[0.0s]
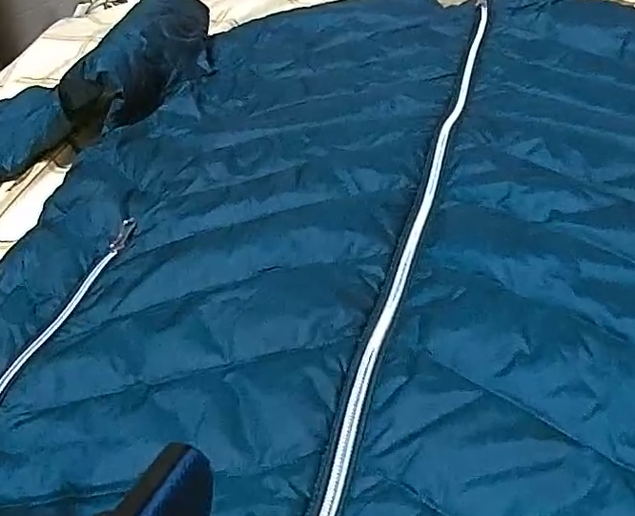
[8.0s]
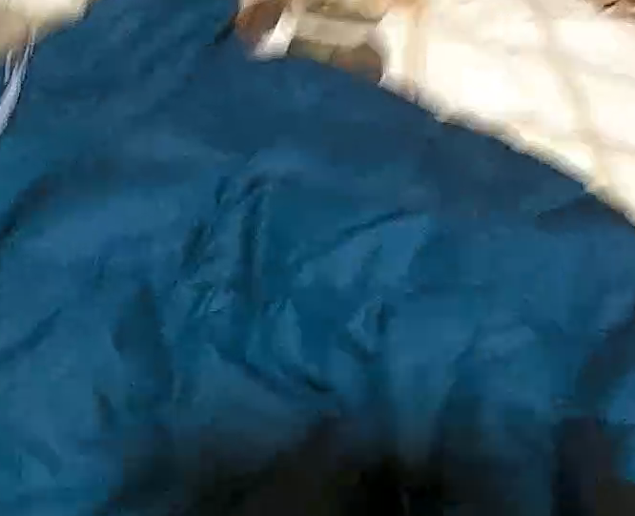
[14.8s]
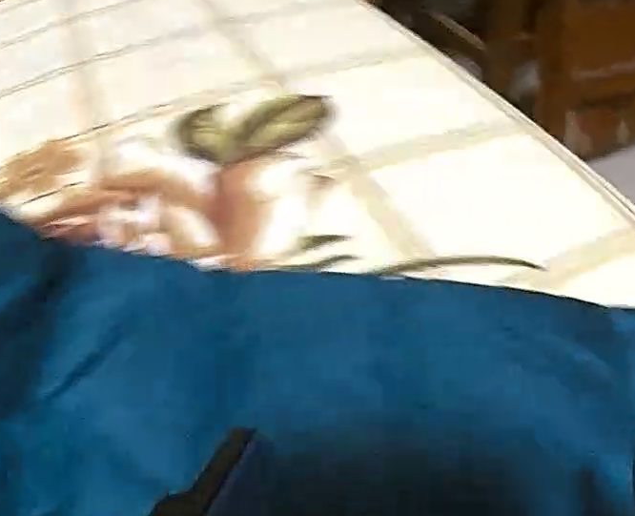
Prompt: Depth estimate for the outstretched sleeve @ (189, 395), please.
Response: The distance from the camera to the outstretched sleeve @ (189, 395) comes out to 17.4 cm.

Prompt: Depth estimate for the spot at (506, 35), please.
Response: The distance between the lens and the spot at (506, 35) is 87.0 cm.

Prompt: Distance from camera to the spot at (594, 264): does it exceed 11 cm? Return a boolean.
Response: True

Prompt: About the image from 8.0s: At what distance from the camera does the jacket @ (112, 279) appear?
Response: The jacket @ (112, 279) appears at a camera distance of 14.8 cm.

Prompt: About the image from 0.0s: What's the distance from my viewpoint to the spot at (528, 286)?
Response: From where the picture was taken, the spot at (528, 286) is about 24.5 cm away.

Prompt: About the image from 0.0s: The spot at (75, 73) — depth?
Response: In camera coordinates, the spot at (75, 73) has a depth of 41.8 cm.

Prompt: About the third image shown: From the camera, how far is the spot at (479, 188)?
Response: From the lens, the spot at (479, 188) is about 26.9 cm away.

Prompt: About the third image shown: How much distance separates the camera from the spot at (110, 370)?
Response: The image puts the spot at (110, 370) at a depth of 17.7 cm.

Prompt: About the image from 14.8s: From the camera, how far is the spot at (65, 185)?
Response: Looking through the camera, the spot at (65, 185) is about 28.3 cm away.

